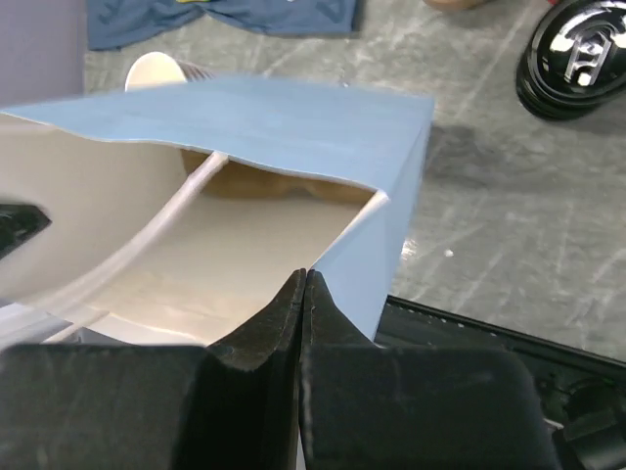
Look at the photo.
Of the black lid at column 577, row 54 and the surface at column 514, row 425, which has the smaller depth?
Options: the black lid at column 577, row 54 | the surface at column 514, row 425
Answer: the surface at column 514, row 425
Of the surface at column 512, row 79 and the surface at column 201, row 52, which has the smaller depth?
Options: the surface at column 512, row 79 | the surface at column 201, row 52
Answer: the surface at column 512, row 79
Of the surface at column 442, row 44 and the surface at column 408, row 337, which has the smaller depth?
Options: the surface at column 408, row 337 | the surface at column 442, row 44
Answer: the surface at column 442, row 44
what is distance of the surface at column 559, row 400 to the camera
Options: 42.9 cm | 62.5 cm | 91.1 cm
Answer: 42.9 cm
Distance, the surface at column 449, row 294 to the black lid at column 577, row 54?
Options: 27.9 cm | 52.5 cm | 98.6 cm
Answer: 27.9 cm
